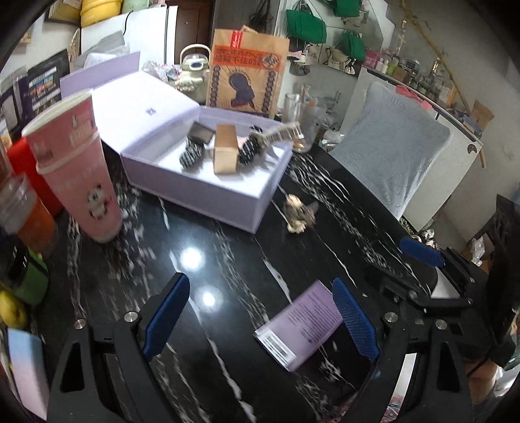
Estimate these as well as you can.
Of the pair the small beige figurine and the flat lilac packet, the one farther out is the small beige figurine.
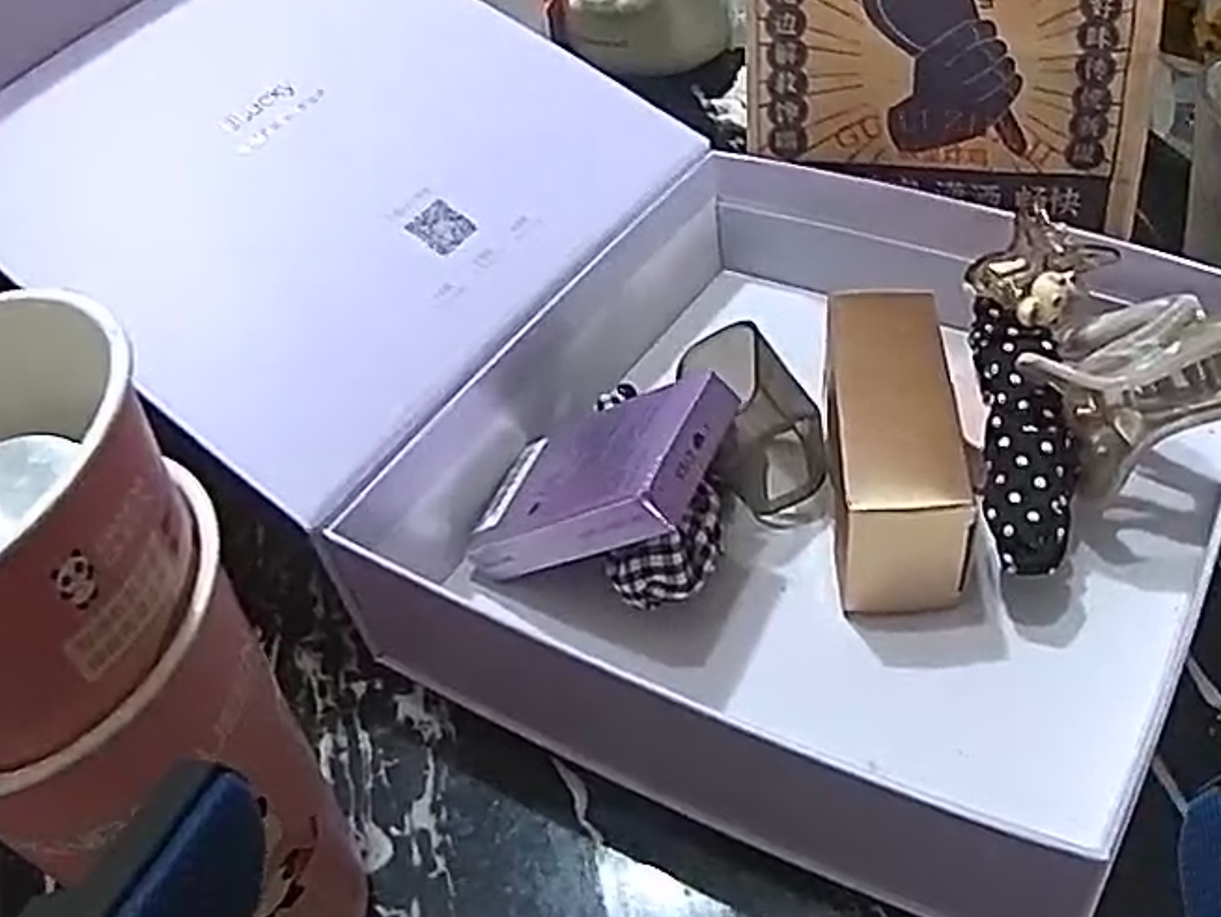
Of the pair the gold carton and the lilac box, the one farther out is the gold carton.
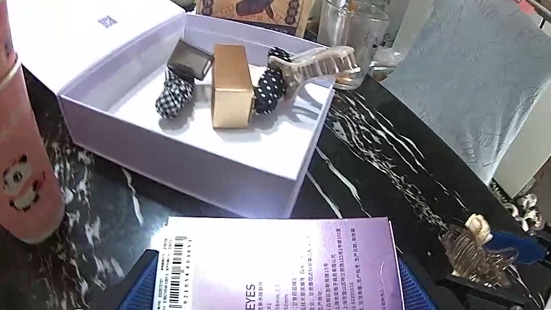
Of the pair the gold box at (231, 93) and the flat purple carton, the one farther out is the gold box.
